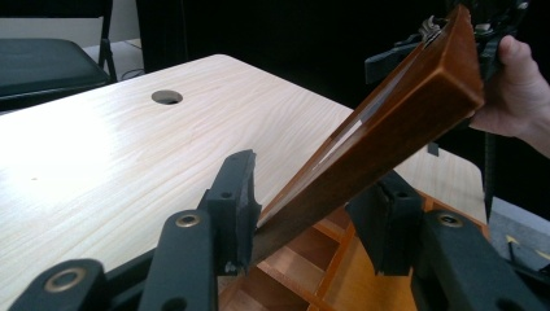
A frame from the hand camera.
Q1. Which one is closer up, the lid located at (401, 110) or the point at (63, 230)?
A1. the lid located at (401, 110)

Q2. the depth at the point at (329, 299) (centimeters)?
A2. 25.7 cm

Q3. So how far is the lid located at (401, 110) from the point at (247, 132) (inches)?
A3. 15.6 in

